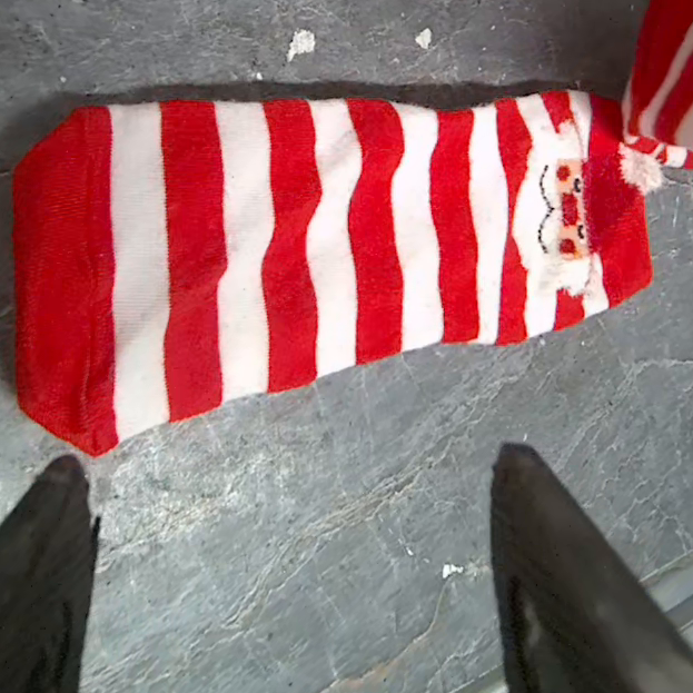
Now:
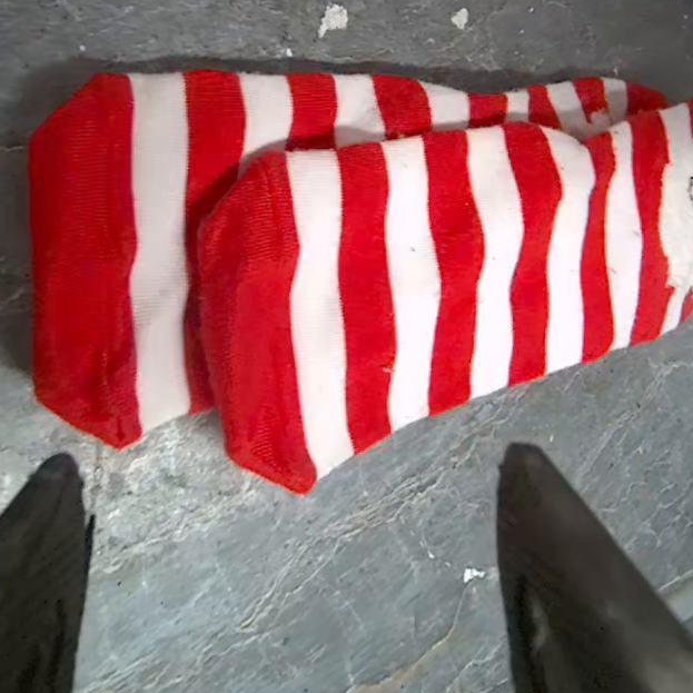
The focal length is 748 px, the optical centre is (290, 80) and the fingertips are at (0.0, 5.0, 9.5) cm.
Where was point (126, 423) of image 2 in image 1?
[101, 434]
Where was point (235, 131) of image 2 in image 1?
[210, 156]
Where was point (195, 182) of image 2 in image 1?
[172, 205]
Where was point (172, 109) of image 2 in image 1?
[149, 137]
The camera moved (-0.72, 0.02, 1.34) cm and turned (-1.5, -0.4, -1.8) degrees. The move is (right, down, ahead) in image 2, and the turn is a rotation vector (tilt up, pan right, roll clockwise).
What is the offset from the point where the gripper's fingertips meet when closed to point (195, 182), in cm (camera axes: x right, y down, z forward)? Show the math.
In image 1: (172, 205)
Lens distortion: small
Without the rotation = (172, 205) rotated by (1.5, 0.4, 1.8) degrees = (174, 181)
Shift in x = 174 - 195 = -21 px
Pixels from centre = 174 - 290 = -116 px
Depth = (focal length · move right - pixels from centre · move ahead) / shift = (748 · (-0.72) - (-116) · 1.34) / (-21) = (-538.56 - (-155.44)) / (-21) = -383.12 / (-21) = 18.2 cm
Right of the camera = (x - centre x) · depth / focal length = (195 - 290) · 18.2 / 748 = -2.3 cm
Down from the camera = (y - centre y) · depth / focal length = (182 - 80) · 18.2 / 748 = 2.5 cm
From the fingertips = (right, down, depth) - fingertips = (-2.3, 2.5, 18.2) - (0.0, 5.0, 9.5) = (-2.3, -2.5, 8.7) cm
Between the fingers? no
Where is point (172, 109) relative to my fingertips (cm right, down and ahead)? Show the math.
In image 1: (149, 137)
Lens distortion: small
Without the rotation = (149, 137) rotated by (1.5, 0.4, 1.8) degrees = (153, 113)
Shift in x = 153 - 172 = -19 px
Pixels from centre = 153 - 290 = -137 px
Depth = (focal length · move right - pixels from centre · move ahead) / shift = (748 · (-0.72) - (-137) · 1.34) / (-19) = (-538.56 - (-183.58)) / (-19) = -354.98 / (-19) = 18.7 cm
Right of the camera = (x - centre x) · depth / focal length = (172 - 290) · 18.7 / 748 = -2.9 cm
Down from the camera = (y - centre y) · depth / focal length = (109 - 80) · 18.7 / 748 = 0.7 cm
From the fingertips = (right, down, depth) - fingertips = (-2.9, 0.7, 18.7) - (0.0, 5.0, 9.5) = (-2.9, -4.3, 9.2) cm
Between the fingers? no
